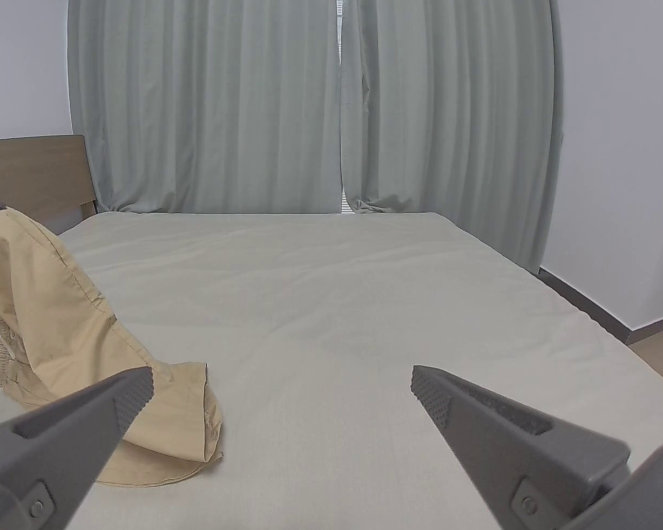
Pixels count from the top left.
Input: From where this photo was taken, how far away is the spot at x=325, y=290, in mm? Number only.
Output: 727
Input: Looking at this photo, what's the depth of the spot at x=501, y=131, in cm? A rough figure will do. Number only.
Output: 132
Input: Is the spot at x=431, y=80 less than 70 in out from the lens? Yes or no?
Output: yes
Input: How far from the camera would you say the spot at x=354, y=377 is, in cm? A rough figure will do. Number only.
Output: 46
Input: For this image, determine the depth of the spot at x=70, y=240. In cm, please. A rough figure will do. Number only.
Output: 87
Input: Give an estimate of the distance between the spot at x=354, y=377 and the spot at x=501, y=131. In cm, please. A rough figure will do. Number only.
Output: 152
